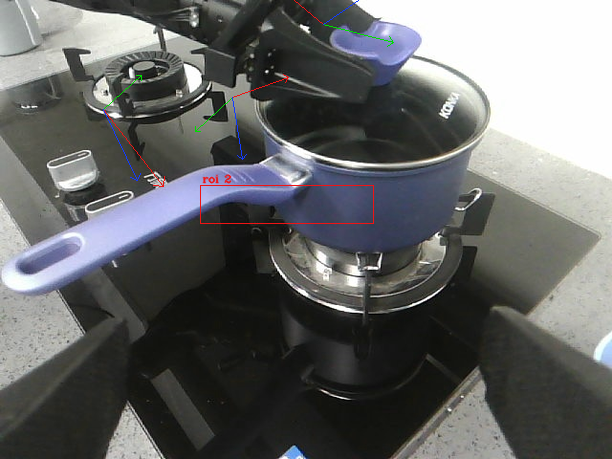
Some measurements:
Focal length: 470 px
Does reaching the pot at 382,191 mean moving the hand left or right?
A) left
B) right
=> B
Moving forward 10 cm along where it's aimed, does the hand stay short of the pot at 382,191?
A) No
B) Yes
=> B
